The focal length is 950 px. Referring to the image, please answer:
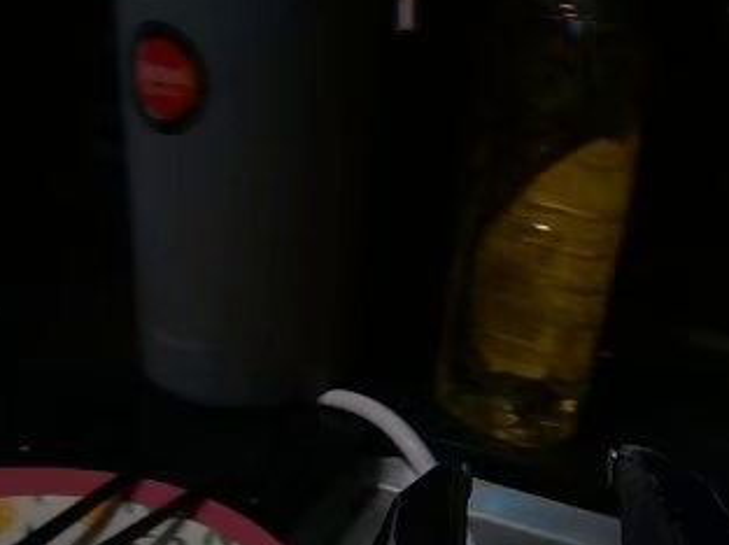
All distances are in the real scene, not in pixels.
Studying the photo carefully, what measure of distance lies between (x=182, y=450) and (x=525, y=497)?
0.16 metres

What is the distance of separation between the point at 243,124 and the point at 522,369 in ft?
0.60

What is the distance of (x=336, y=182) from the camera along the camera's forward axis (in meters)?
0.45

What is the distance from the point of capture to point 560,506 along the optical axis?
0.45 meters

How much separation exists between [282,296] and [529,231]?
12.3cm

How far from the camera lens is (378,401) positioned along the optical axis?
1.620ft

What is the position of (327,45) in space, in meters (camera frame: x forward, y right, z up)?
(0.416, -0.015, 0.097)

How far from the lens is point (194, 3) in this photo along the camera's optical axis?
0.41 m

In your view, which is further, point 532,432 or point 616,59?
point 532,432

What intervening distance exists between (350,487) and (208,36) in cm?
21.3

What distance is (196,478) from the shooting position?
0.42 meters

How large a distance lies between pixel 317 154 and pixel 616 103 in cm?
13.6

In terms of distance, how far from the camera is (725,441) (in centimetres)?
48.2

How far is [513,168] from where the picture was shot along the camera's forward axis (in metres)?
0.45

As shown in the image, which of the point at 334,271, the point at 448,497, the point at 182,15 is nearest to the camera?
the point at 448,497

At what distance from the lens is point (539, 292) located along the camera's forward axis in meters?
0.47

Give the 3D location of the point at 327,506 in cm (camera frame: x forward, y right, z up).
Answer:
(43.3, -1.7, -10.7)

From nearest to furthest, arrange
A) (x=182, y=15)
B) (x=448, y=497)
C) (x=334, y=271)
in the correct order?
(x=448, y=497)
(x=182, y=15)
(x=334, y=271)

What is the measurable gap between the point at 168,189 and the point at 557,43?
7.27 inches

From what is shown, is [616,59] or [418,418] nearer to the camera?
[616,59]

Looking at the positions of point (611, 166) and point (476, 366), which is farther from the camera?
point (476, 366)

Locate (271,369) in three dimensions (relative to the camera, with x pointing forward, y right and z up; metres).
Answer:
(0.465, -0.044, -0.046)

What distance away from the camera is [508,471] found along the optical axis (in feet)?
1.51
